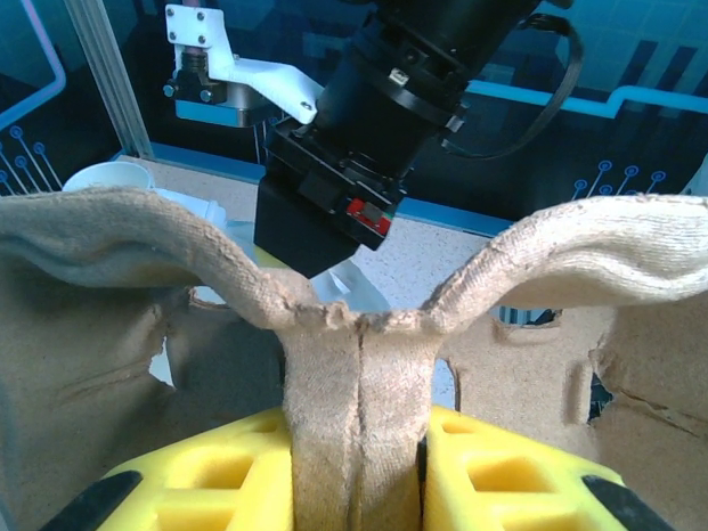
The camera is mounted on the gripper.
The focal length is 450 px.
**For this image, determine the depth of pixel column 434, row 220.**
Around 74 cm

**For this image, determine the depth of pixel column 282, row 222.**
Around 22 cm

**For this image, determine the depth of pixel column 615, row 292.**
Around 8 cm

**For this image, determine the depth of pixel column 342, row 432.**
Around 7 cm

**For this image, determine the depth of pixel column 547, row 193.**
Around 70 cm

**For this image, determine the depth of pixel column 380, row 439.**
Around 7 cm

